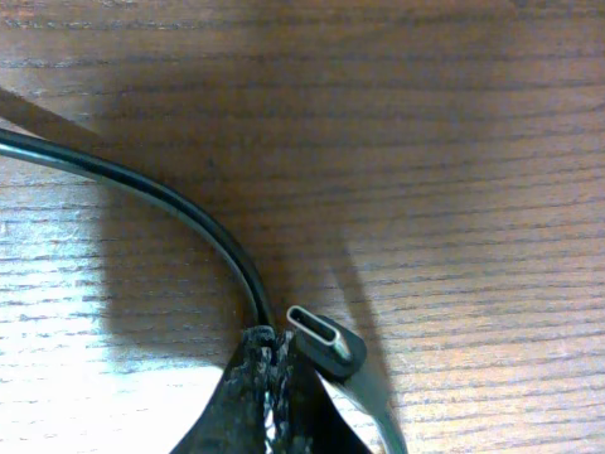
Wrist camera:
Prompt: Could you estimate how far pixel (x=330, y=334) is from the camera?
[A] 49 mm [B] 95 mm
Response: [B] 95 mm

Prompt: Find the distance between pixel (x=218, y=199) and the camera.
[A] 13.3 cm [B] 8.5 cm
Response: [B] 8.5 cm

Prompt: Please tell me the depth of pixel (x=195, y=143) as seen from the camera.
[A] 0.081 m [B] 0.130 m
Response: [A] 0.081 m

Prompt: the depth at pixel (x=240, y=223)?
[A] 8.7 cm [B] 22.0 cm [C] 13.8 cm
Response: [A] 8.7 cm

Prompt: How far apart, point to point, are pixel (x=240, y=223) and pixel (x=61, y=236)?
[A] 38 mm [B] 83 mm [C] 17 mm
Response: [A] 38 mm

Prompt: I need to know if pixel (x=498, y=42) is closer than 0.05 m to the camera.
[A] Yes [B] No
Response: [B] No

